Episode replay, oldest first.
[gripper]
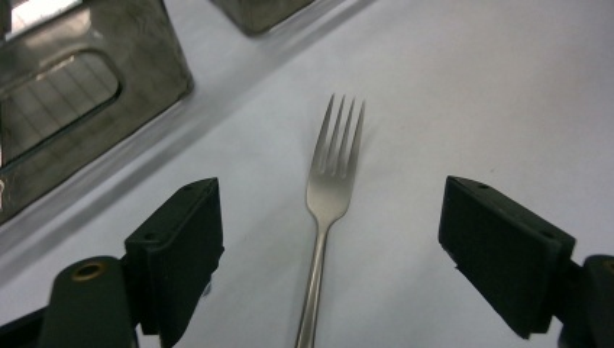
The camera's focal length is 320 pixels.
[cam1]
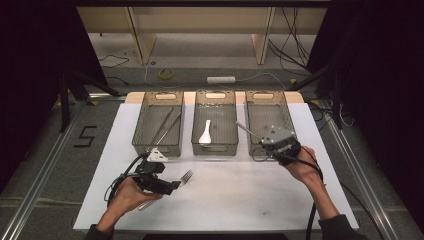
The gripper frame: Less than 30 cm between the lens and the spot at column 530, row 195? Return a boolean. true
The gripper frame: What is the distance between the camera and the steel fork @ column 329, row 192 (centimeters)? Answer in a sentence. From the lens, the steel fork @ column 329, row 192 is about 16.6 cm away.
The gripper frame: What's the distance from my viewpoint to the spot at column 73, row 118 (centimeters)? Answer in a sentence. The z-distance from the camera to the spot at column 73, row 118 is 16.4 cm.
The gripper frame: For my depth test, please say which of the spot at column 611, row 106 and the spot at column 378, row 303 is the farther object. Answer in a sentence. When the spot at column 611, row 106 and the spot at column 378, row 303 are compared by camera distance, the farther is the spot at column 611, row 106.
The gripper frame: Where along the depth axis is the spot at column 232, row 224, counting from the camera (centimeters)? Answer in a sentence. The distance between the lens and the spot at column 232, row 224 is 15.8 cm.
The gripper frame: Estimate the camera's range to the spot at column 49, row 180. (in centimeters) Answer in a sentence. From the look of it, the spot at column 49, row 180 is 14.8 cm from the camera.
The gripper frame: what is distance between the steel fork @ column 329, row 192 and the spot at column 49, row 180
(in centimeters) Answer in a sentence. From the steel fork @ column 329, row 192 to the spot at column 49, row 180 it is 13.6 cm.
